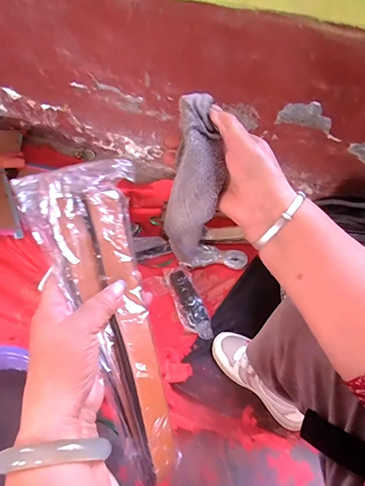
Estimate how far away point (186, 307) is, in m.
0.87
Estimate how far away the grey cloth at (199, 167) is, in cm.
35.4
